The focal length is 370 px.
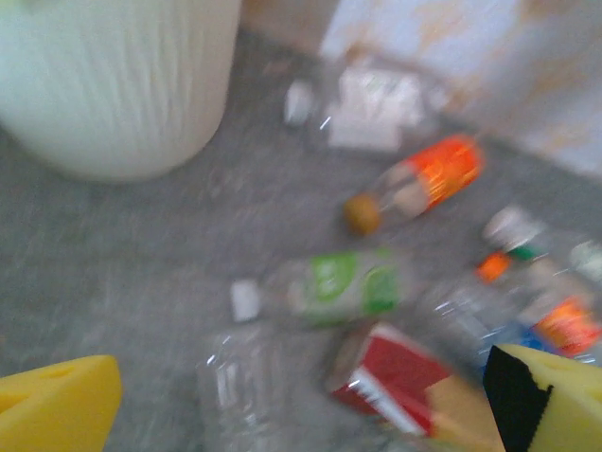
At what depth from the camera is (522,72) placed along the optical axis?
0.421 m

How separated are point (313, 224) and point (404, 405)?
0.616 ft

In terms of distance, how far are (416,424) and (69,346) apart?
28.3cm

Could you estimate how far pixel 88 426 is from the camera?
0.273ft

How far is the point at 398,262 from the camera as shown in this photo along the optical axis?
33.3 cm

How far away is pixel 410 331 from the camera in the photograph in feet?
1.212

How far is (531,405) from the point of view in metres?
0.074

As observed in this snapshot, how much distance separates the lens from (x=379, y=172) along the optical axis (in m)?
0.432

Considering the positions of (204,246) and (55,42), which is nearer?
(55,42)

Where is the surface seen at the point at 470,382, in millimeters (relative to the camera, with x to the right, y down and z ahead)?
(166, 153, 362)

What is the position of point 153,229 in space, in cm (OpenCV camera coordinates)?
(-14.0, 0.4, 35.2)

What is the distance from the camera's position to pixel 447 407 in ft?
0.930

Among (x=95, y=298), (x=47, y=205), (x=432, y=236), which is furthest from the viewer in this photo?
(x=432, y=236)

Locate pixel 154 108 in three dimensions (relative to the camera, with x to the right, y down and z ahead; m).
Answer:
(-0.111, -0.089, 0.279)

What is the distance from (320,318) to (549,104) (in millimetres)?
382

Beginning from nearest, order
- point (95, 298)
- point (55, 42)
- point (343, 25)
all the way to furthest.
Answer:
point (55, 42)
point (95, 298)
point (343, 25)

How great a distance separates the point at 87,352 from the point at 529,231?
43.8cm

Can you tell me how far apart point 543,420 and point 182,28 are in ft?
0.835

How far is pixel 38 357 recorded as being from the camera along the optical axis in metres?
0.294

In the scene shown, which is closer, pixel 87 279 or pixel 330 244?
pixel 87 279

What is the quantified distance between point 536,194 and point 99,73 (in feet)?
1.611

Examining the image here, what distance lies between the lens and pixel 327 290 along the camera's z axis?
308 mm

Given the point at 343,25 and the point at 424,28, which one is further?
the point at 343,25
